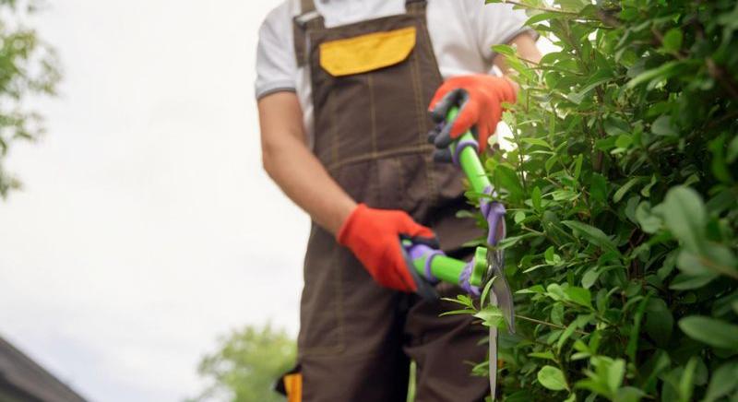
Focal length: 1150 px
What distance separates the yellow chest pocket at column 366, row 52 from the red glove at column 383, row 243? 0.40 m
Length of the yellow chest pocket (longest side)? 0.17 m
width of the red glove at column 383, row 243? 0.11 m
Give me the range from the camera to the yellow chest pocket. 2.08 m
